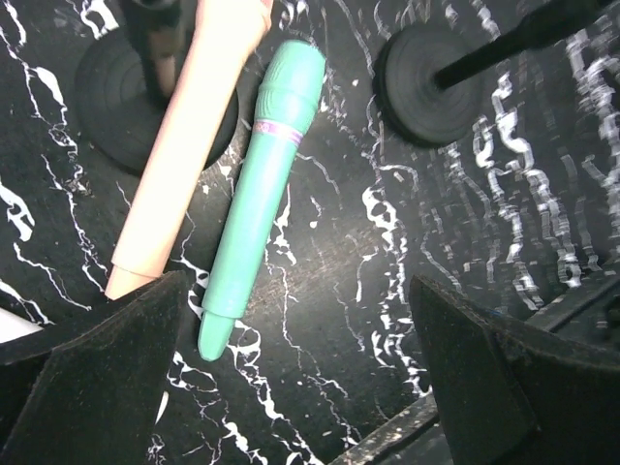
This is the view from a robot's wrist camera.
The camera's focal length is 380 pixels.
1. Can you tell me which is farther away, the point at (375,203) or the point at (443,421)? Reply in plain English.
It would be the point at (375,203).
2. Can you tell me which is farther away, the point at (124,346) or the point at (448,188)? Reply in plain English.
It would be the point at (448,188).
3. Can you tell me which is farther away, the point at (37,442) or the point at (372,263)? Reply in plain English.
It would be the point at (372,263).
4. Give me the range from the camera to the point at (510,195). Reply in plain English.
Looks like 38.2cm.
